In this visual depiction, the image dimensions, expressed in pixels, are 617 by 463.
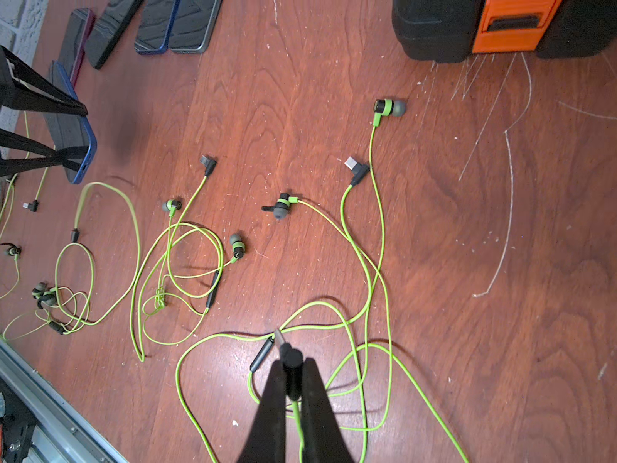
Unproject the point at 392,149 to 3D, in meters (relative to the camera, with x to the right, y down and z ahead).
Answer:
(0.068, -0.064, 0.218)

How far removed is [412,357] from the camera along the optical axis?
0.642 feet

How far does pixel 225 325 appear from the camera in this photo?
0.848 feet

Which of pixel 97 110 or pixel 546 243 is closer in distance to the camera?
pixel 546 243

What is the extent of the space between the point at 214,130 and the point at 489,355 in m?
0.318

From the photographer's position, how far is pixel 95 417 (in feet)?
1.036

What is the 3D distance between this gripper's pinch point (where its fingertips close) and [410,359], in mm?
133

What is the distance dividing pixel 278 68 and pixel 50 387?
1.671 ft

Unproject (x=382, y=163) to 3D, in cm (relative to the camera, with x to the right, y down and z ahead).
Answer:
(6.1, -5.3, 21.9)

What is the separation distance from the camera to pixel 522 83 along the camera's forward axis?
0.622 feet

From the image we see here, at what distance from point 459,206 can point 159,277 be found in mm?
298

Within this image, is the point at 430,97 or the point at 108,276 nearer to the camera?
the point at 430,97

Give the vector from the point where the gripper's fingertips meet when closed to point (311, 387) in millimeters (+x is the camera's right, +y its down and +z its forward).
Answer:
(5, -6, -17)

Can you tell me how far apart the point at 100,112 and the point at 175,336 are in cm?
35.3

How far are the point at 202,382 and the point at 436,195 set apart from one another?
27.1 cm

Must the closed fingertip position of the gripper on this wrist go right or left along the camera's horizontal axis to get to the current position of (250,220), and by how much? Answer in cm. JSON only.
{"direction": "left", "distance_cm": 5.5}

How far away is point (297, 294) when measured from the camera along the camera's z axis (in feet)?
0.766

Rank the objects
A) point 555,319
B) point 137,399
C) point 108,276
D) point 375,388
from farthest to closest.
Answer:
point 108,276
point 137,399
point 375,388
point 555,319

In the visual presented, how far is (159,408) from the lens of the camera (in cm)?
27.9

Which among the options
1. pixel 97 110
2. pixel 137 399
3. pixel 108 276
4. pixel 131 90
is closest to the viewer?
pixel 137 399

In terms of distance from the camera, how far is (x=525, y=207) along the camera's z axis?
0.595 feet

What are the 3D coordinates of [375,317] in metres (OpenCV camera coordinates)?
(0.052, 0.063, 0.208)

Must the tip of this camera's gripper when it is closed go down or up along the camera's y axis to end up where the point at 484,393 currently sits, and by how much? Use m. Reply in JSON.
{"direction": "down", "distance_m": 0.050}

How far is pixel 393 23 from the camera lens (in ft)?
0.611

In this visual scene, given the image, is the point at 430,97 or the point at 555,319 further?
the point at 430,97

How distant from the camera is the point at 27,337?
1.293 ft

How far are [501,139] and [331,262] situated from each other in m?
0.150
